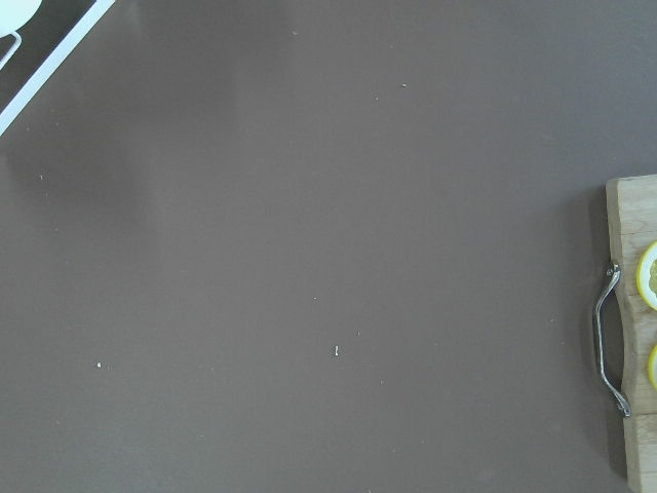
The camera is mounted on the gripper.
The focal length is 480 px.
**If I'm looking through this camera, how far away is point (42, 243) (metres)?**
0.371 m

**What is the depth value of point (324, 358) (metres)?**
0.371 m

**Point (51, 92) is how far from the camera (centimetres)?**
36.2 cm

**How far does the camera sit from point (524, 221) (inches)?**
14.2 in

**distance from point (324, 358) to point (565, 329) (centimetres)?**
18.5 cm

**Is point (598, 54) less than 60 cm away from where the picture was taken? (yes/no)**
yes

